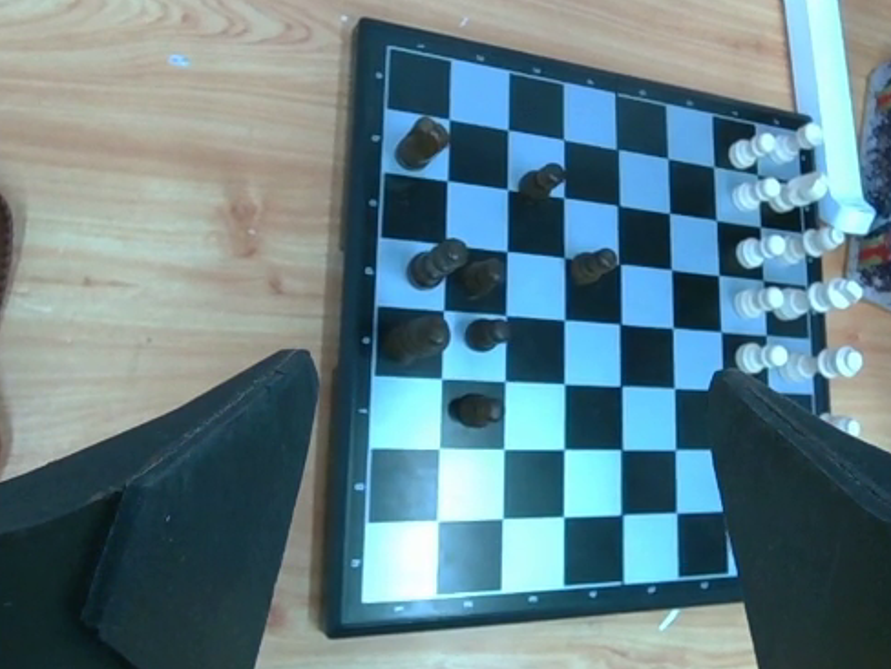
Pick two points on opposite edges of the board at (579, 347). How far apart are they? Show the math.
True span ≈ 27.9 cm
Endpoints: (563, 617), (596, 70)
Span in pixels = √((596 − 563)² + (617 − 70)²) = 548 px
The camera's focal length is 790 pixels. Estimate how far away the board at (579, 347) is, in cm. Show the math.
Distance from the camera = focal length × true span / span in pixels = 790 × 27.9 / 548 = 40.2 cm
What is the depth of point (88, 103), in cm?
33.7
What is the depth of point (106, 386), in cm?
32.2
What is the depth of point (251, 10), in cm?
37.3
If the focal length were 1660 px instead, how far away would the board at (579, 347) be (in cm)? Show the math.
Distance from the camera = focal length × true span / span in pixels = 1660 × 27.9 / 548 = 84.5 cm
